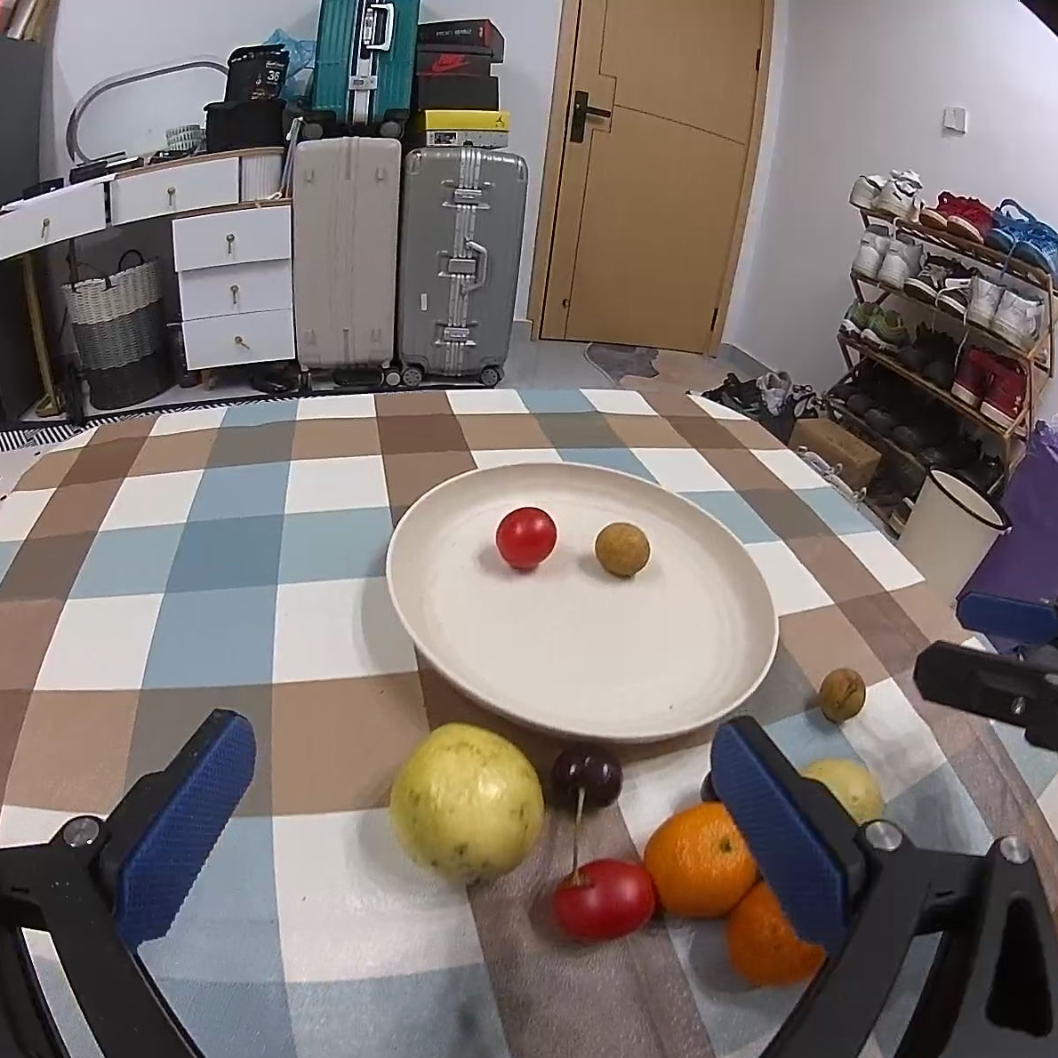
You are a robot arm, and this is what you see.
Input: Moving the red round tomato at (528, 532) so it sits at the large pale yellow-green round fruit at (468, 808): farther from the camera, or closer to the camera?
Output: closer
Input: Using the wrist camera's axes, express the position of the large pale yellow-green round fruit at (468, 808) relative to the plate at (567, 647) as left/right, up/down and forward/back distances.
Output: left 4.4 centimetres, down 2.9 centimetres and back 10.9 centimetres
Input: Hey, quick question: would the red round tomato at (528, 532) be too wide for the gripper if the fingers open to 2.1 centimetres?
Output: yes
